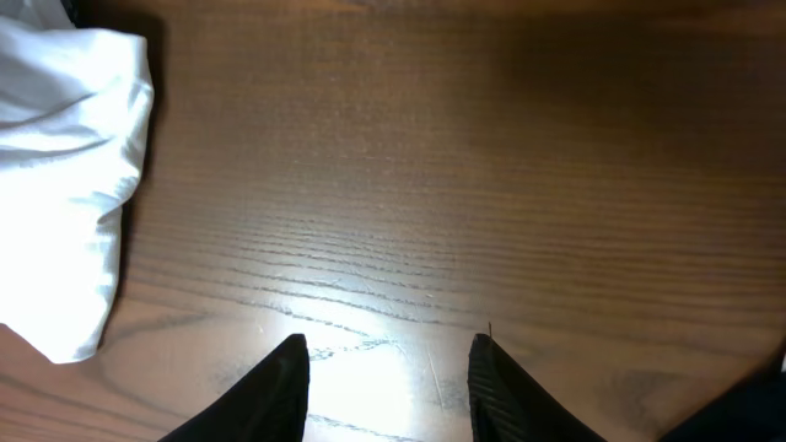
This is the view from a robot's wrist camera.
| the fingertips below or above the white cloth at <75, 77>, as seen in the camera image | below |
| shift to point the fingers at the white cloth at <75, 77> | 17.0 cm left / 5.2 cm up |
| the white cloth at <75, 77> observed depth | 21.2 cm |
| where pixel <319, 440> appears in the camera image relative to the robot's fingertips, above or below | below |
